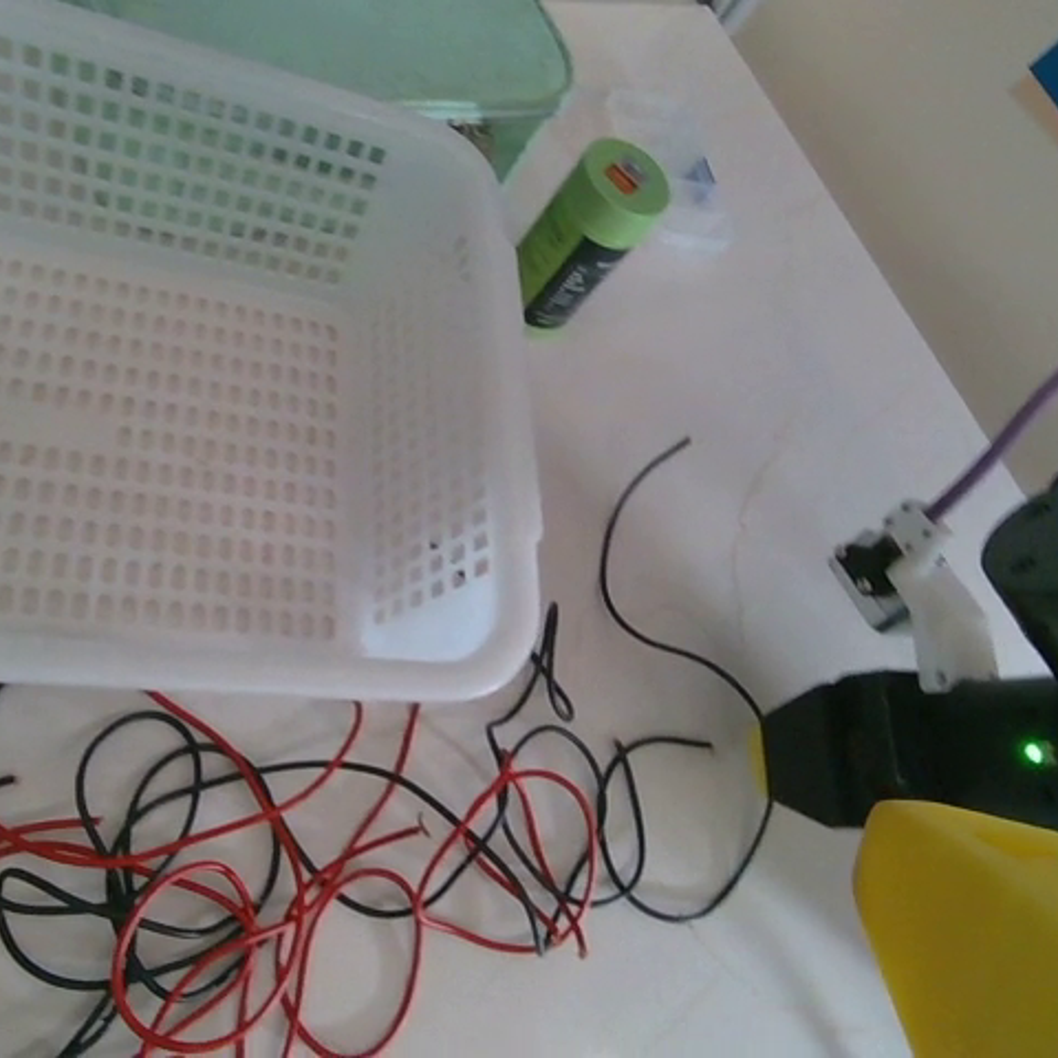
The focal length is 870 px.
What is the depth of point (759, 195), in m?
0.648
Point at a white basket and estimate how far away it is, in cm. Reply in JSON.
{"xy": [111, 331], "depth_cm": 40.0}
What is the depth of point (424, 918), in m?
0.351
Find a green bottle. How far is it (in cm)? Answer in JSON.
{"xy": [607, 208], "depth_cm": 41.7}
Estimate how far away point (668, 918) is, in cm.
39.3
